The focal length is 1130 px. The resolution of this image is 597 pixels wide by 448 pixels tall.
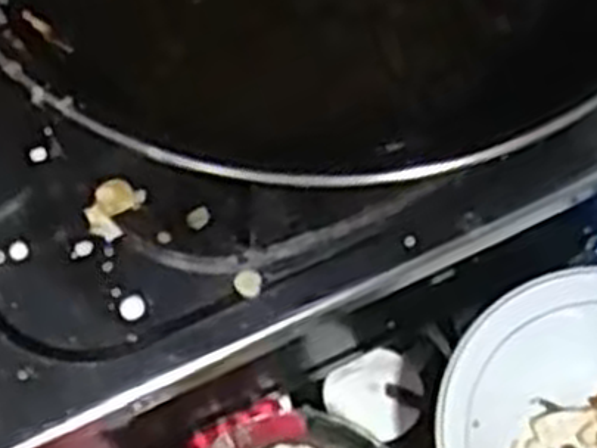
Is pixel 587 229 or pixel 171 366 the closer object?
pixel 171 366

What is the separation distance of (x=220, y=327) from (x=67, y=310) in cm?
6.6

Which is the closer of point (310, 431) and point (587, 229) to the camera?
point (310, 431)

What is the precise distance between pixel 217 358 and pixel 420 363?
0.530ft

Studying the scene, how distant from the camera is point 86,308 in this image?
0.472 meters

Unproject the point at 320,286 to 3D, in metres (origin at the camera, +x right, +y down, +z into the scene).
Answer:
(0.009, 0.027, 0.478)

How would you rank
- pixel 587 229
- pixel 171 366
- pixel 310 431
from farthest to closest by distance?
pixel 587 229
pixel 310 431
pixel 171 366

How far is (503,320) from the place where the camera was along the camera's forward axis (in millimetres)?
542

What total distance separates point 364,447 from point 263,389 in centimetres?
5.9

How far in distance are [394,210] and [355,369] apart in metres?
0.121

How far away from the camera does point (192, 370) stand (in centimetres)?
46.1

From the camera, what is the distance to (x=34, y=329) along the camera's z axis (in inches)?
18.31

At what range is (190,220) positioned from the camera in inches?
18.93

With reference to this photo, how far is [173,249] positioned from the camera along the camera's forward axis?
0.478 m

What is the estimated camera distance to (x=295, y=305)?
0.475 m

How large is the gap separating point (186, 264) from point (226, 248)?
0.061ft

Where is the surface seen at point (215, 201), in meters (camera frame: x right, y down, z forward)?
(-0.035, -0.010, 0.480)

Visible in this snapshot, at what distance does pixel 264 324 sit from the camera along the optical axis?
18.47 inches

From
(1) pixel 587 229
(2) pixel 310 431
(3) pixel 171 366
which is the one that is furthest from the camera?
(1) pixel 587 229

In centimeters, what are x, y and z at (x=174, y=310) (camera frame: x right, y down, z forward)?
(-5.2, 3.6, 47.3)

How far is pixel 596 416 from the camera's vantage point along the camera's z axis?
22.02 inches

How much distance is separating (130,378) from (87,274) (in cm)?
5.2
